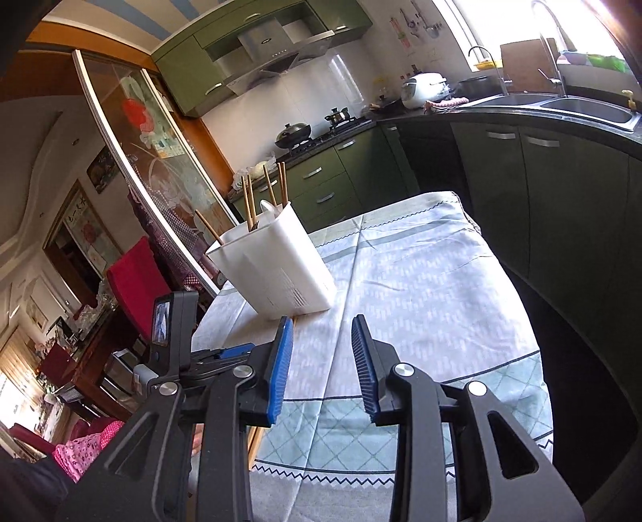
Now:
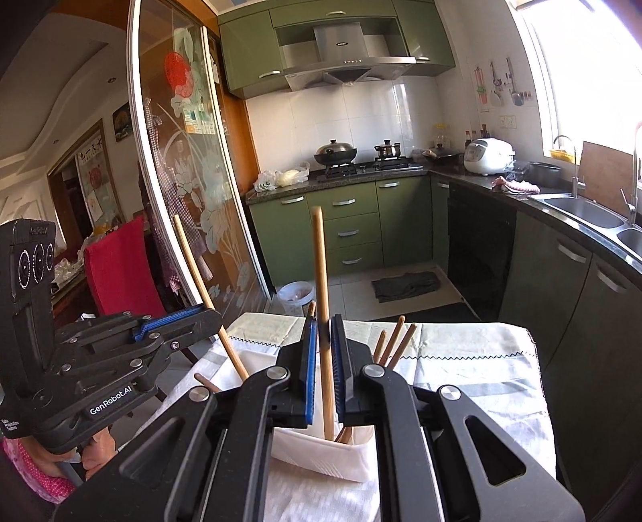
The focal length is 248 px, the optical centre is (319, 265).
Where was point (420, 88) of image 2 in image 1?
[350, 54]
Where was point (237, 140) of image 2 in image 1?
[205, 153]
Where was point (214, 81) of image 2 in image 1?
[168, 110]
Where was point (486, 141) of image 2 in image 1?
[415, 78]
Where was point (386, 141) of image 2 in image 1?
[334, 110]
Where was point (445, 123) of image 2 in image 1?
[383, 76]
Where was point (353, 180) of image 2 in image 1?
[313, 152]
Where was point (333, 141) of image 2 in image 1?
[288, 125]
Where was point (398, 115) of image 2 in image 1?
[338, 84]
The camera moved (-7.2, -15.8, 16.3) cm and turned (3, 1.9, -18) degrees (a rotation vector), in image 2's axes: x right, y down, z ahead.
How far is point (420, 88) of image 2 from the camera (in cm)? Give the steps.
Same point in image 1: (350, 54)
Lens distortion: too large to triangulate
Estimated depth ~ 164.1 cm
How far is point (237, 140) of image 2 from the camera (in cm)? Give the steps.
Same point in image 1: (205, 153)
Lens distortion: too large to triangulate
Estimated depth ~ 158.9 cm
